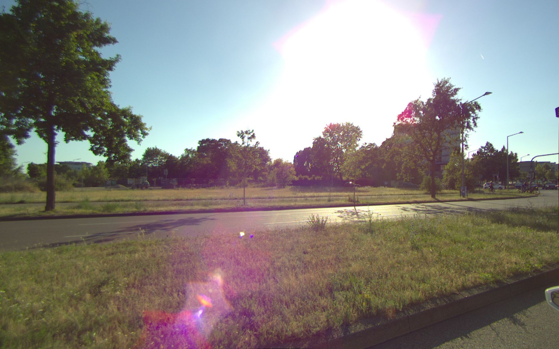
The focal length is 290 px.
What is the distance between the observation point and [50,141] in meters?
13.7

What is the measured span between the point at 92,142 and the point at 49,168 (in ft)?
8.05

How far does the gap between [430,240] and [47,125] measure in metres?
16.2

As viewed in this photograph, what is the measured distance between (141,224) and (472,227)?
10537 mm

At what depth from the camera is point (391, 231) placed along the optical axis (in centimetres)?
674

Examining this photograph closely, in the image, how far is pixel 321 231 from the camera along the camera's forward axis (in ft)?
22.6

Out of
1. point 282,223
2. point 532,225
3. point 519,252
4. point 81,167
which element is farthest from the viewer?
point 81,167

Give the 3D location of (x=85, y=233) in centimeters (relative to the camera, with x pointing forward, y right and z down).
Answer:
(847, -580, 161)

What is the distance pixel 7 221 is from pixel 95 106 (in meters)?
5.80

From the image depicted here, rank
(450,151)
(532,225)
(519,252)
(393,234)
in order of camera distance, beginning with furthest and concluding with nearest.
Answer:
1. (450,151)
2. (532,225)
3. (393,234)
4. (519,252)

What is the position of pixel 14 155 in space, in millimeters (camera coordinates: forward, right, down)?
(14776, -13779, -1064)

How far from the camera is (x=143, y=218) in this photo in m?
12.5

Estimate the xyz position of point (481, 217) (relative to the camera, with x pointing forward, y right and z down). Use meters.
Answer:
(8.94, 6.23, 1.23)

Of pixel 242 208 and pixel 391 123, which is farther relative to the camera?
pixel 391 123

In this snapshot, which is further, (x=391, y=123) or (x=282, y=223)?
(x=391, y=123)

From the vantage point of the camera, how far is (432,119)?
26854mm

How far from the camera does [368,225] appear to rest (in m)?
7.26

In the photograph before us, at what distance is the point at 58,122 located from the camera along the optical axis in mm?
13162

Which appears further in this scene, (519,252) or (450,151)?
(450,151)

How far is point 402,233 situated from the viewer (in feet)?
21.5

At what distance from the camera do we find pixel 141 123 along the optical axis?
566 inches

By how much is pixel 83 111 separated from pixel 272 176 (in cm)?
5748

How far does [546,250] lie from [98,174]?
90428mm
